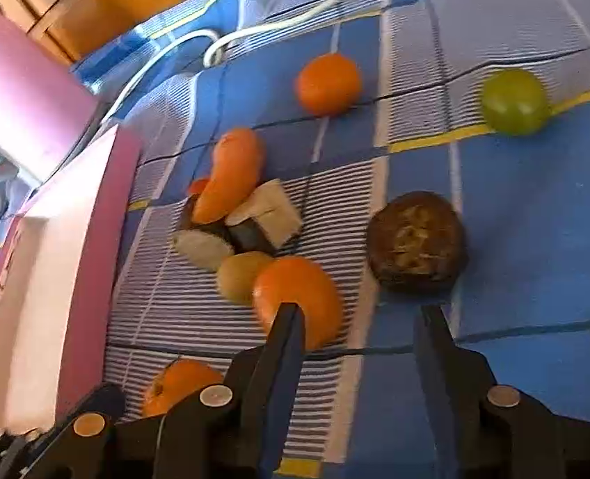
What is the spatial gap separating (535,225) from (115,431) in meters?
0.155

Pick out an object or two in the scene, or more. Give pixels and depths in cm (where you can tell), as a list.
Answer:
- orange (298, 296)
- brown fruit (417, 242): 15.0 cm

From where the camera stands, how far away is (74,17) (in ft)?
1.710

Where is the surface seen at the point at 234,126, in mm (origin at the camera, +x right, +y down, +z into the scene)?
(-45, -82, 304)

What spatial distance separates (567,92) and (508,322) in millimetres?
124

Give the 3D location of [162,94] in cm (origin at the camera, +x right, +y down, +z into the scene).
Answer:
(-13.4, -13.9, 39.0)

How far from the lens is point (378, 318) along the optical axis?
0.534 ft

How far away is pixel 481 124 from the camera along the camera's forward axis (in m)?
0.190

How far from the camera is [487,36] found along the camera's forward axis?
0.222 meters

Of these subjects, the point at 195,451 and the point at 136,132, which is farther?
the point at 136,132

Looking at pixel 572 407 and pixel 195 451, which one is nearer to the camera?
pixel 195 451

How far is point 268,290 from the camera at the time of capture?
0.165 m

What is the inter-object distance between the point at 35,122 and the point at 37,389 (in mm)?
306

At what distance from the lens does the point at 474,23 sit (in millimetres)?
234

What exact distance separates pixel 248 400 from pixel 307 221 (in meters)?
0.140

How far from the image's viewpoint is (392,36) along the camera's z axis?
27.0 centimetres

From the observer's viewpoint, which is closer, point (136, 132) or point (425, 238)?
point (425, 238)

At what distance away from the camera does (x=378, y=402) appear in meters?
0.140
